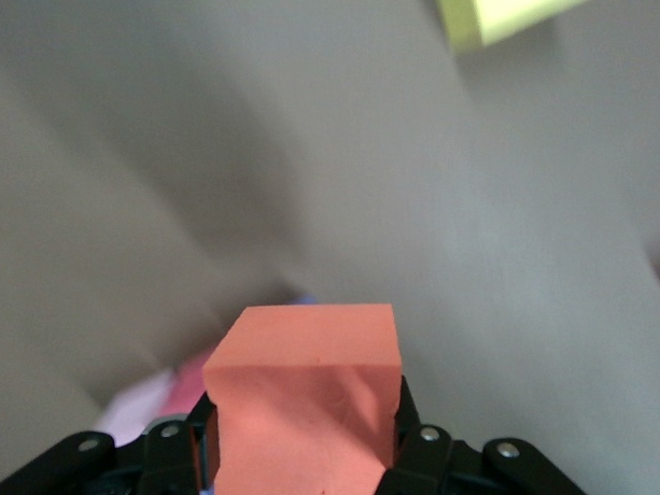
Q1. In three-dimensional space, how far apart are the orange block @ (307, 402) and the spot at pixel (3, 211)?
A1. 29.0 centimeters.

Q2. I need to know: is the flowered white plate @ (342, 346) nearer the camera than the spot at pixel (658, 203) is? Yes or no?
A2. Flowered white plate not found.

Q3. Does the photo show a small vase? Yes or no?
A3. No.

